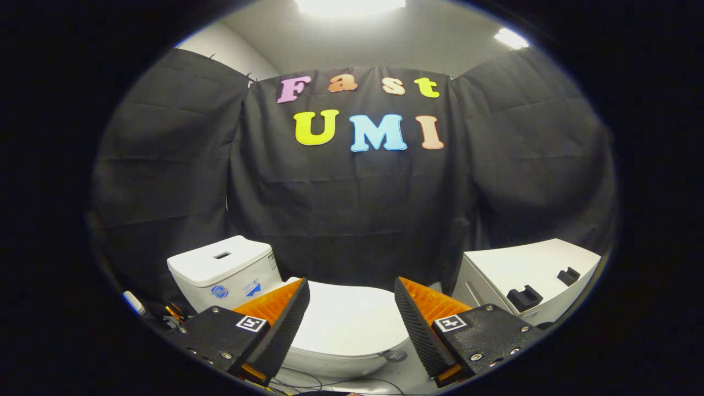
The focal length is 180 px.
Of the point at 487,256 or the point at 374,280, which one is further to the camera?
the point at 374,280

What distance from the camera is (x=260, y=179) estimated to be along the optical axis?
1.063m

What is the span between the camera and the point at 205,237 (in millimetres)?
771

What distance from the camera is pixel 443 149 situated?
1098mm

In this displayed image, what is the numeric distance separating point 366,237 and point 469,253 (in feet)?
2.315

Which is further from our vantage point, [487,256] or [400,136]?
[400,136]

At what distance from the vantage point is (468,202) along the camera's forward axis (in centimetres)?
108.0

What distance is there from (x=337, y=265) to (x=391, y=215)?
20.24 inches

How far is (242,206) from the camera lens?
103.1 cm

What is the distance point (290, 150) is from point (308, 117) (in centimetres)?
31.0

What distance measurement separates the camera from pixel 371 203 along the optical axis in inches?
43.64

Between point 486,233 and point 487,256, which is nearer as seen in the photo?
point 487,256

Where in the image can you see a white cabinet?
[528,275]

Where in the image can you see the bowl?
(336, 364)

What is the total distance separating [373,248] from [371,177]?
51.7 centimetres

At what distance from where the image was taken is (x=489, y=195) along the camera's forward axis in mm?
907

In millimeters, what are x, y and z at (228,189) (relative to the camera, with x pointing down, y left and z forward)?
(-125, 893, 1015)

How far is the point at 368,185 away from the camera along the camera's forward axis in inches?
43.43

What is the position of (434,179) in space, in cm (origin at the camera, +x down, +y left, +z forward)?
(-19.8, -50.5, 110.2)
